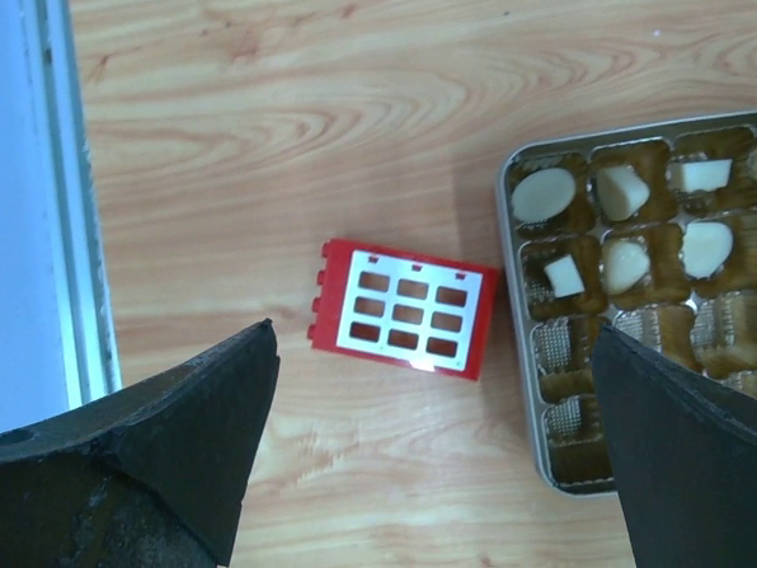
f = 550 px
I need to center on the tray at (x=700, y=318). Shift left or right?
It's right for the tray at (x=700, y=318).
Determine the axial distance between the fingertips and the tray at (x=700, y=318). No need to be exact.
9 cm in the pointing direction.
